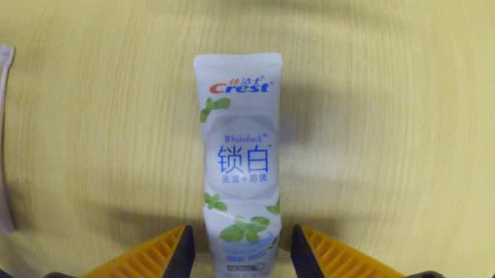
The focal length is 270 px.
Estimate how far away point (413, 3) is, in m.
0.133
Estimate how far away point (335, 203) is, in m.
0.136
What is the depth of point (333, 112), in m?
0.136
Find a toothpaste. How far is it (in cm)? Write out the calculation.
Pixel: (240, 177)
Edges: (203, 183), (278, 183)
Size in pixels = 278 - 203 = 75 px
Actual size ≈ 3.3 cm
Depth = focal length * actual size / size in pixels = 270 * 3.3 / 75 = 11.9 cm
